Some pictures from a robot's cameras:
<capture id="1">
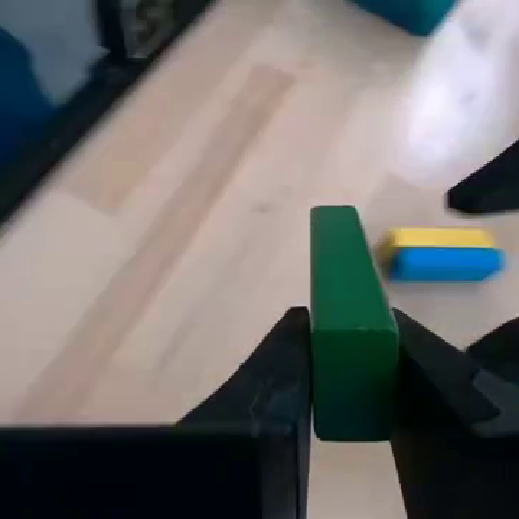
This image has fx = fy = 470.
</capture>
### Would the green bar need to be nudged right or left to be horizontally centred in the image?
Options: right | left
left

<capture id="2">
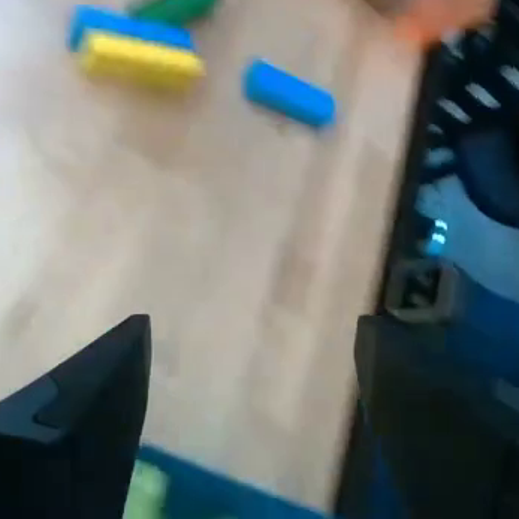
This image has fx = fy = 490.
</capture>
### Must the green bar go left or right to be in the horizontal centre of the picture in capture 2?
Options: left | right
right

